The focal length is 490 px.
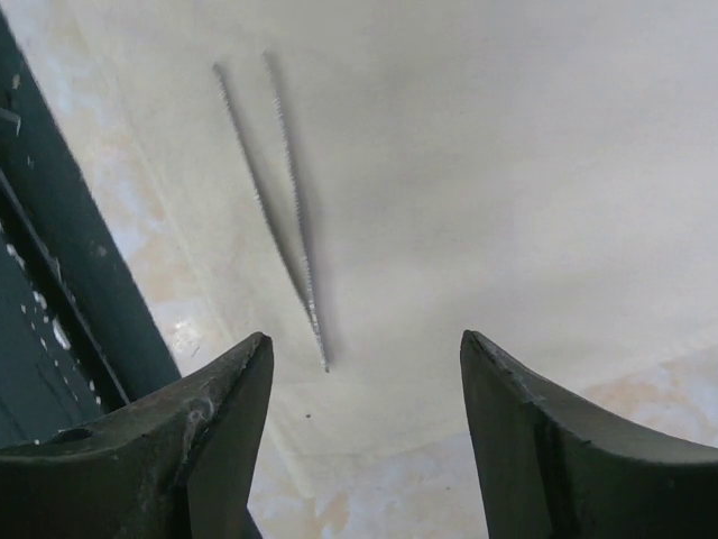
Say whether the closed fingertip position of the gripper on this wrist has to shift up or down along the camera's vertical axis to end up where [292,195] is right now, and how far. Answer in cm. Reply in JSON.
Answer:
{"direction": "up", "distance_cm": 5.3}

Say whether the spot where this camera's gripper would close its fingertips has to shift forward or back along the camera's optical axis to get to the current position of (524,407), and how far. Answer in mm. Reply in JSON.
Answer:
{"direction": "back", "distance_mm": 61}

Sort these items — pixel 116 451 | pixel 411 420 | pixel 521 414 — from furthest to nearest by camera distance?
pixel 411 420 > pixel 521 414 > pixel 116 451

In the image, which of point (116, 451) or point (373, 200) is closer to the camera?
point (116, 451)

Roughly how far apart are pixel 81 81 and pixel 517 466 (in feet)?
0.66

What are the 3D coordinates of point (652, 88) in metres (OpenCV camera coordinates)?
(0.129, -0.080, 0.206)

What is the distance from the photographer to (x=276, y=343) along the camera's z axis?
230 millimetres

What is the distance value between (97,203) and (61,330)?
2.45 inches

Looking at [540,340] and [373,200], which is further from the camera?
[540,340]

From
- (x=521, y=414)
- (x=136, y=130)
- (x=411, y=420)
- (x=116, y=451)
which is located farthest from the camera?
(x=411, y=420)

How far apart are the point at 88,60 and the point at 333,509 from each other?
0.24 metres

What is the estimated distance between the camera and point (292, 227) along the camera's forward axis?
21.3 cm

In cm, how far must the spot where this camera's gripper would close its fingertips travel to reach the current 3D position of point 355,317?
8.0

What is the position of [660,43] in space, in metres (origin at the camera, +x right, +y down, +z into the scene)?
(0.129, -0.097, 0.201)

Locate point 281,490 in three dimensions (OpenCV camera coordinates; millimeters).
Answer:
(-41, 118, 259)

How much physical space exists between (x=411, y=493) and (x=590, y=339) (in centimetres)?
12.9

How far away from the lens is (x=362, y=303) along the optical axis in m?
0.23

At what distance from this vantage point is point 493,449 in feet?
0.36

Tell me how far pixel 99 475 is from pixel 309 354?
178mm

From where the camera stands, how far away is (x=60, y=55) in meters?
0.19

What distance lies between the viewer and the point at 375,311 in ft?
0.75

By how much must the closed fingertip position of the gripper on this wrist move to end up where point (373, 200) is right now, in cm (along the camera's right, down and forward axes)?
(0.4, -5.2, 6.4)

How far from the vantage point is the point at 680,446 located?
6.5 cm

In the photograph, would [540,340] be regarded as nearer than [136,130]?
No

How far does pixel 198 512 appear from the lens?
8.6cm

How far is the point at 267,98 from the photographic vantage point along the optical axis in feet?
0.64

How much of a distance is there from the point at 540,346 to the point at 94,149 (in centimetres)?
22.1
